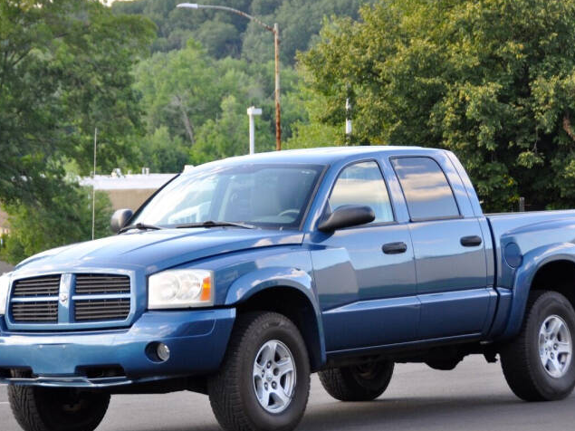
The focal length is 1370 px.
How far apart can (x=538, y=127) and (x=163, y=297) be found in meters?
40.4

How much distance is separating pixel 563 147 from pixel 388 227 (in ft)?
133

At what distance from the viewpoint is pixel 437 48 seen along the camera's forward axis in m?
50.2

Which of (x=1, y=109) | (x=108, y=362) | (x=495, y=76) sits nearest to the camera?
(x=108, y=362)

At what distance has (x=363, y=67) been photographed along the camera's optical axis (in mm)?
53036

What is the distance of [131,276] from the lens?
8.81 meters

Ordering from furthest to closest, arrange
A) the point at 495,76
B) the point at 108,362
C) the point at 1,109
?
the point at 1,109 > the point at 495,76 > the point at 108,362

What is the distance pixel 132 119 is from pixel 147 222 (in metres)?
63.3

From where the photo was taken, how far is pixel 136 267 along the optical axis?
884 centimetres

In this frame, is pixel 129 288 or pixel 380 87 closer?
pixel 129 288

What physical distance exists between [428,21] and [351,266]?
45131 millimetres

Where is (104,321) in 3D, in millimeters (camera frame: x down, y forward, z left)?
(689, 8854, 1184)

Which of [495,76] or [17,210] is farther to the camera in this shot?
[17,210]

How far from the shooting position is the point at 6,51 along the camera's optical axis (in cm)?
7211

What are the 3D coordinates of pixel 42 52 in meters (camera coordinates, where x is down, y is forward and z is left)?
(-8.82, 73.84, 13.25)

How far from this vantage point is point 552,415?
411 inches

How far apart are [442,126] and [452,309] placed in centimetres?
3959

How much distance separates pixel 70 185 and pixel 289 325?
220 ft

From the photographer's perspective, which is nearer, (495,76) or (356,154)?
(356,154)

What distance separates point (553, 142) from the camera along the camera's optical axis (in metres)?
49.6

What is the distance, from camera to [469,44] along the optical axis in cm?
4935

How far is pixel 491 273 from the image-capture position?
36.4ft

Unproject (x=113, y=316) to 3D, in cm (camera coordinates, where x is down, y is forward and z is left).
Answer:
(65, 886, 113)
